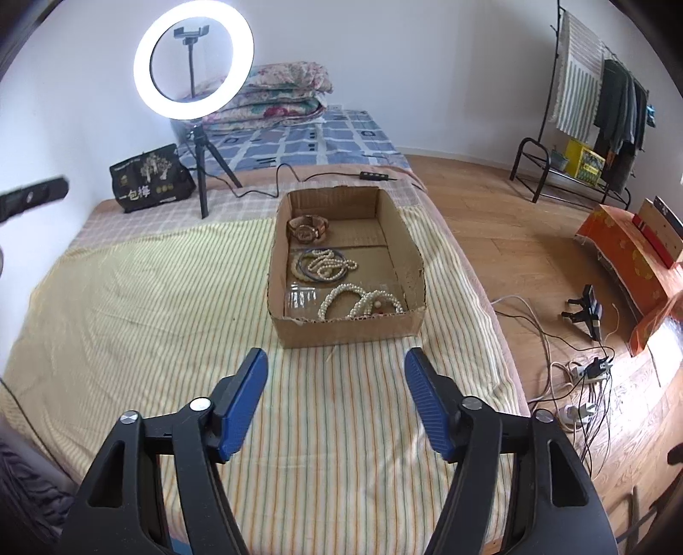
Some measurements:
**How far is the point at (413, 105) from where the picture was taken? Answer in m. Return JSON.**
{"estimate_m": 1.373}

**Is it the case that the point at (374, 446) is closer to the camera than the point at (423, 404)? Return JSON.**
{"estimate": false}

**depth of the point at (533, 193)
Answer in m. Return JSON.**
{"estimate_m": 1.316}

**Tell me the distance from the viewpoint to the point at (249, 195). Answer in m. Return JSON.**
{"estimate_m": 0.539}

**Find the real distance, not the image one, between the point at (491, 265) and the point at (413, 105). Answer in m. Return JSON.**
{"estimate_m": 1.209}

**how far between the point at (296, 478) and the point at (423, 404)
Answer in m. Return JSON.**
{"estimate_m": 0.187}

**Looking at this photo, is the point at (491, 265) or the point at (296, 478) farther from where the picture was taken? Return JSON.**
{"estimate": "point at (491, 265)"}

